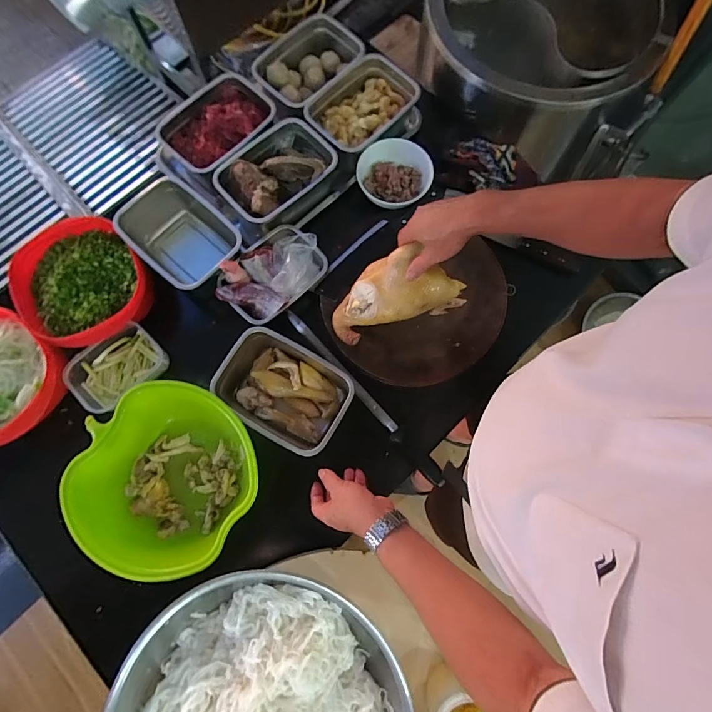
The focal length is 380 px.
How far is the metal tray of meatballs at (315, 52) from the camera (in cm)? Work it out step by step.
Edge pixels: (266, 95), (343, 24)
True span ≈ 21.9 cm
Span in pixels = sqrt((343 - 266)^2 + (95 - 24)^2) = 105 px
Depth = focal length * true span / span in pixels = 380 * 21.9 / 105 = 79.3 cm
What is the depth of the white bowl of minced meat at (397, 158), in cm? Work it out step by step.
Edge pixels: (355, 174), (434, 174)
True span ≈ 15.6 cm
Span in pixels = 434 - 355 = 79 px
Depth = focal length * true span / span in pixels = 380 * 15.6 / 79 = 75.0 cm
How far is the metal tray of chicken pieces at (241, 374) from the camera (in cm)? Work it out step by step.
Edge pixels: (227, 355), (340, 424)
True span ≈ 23.0 cm
Span in pixels = sqrt((340 - 227)^2 + (424 - 355)^2) = 132 px
Depth = focal length * true span / span in pixels = 380 * 23.0 / 132 = 66.2 cm
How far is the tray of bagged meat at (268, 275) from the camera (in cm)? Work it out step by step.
Edge pixels: (229, 304), (316, 237)
True span ≈ 20.4 cm
Span in pixels = sqrt((316 - 229)^2 + (304 - 237)^2) = 110 px
Depth = focal length * true span / span in pixels = 380 * 20.4 / 110 = 70.5 cm
